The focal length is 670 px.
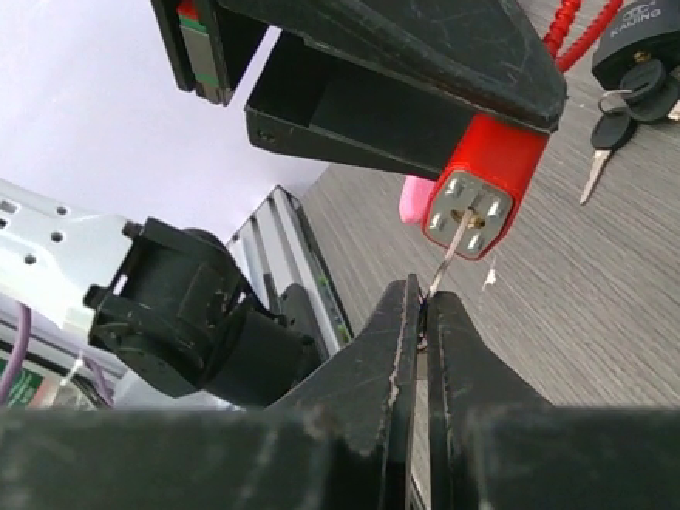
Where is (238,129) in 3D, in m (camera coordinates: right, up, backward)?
(-0.104, 0.134, -0.725)

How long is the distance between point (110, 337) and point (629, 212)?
297mm

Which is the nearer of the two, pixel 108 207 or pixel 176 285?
pixel 176 285

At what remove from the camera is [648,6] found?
364mm

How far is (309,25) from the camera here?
0.143 metres

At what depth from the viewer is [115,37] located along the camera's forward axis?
2.168ft

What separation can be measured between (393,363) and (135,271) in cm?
33.7

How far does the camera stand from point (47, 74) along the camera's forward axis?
2.181ft

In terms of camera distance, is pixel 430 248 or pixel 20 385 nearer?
pixel 430 248

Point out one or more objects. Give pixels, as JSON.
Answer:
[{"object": "thin silver key", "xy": [447, 260]}]

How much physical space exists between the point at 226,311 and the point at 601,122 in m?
0.258

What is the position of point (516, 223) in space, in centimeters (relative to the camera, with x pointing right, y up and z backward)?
(10.8, 1.9, -39.5)

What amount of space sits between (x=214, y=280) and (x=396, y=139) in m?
0.262

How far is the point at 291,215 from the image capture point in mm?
694

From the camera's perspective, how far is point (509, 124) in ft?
0.478

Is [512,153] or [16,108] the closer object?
[512,153]

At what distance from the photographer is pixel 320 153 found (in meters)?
0.194

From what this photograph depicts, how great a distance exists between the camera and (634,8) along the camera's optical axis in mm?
373
